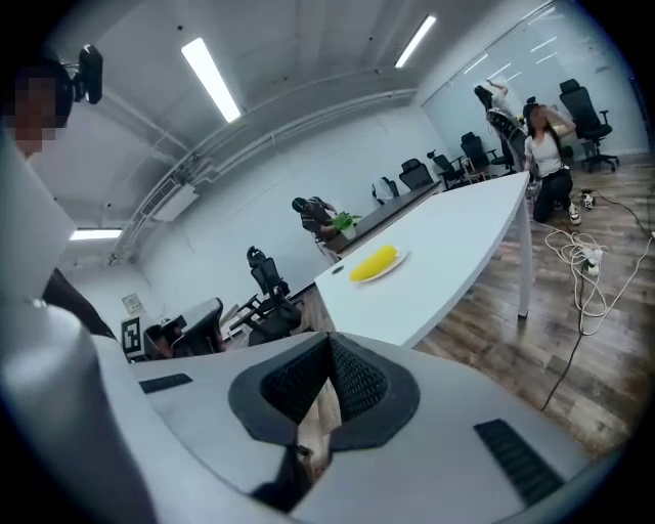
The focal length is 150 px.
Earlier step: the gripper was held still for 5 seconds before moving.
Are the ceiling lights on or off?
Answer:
Switched on
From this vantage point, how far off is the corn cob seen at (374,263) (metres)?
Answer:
0.43
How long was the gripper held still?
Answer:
5 seconds
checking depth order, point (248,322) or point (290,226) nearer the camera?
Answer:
point (248,322)
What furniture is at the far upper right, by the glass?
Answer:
Chair
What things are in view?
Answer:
Table, plate, yellow object, chairs, people, plant, cables, lights
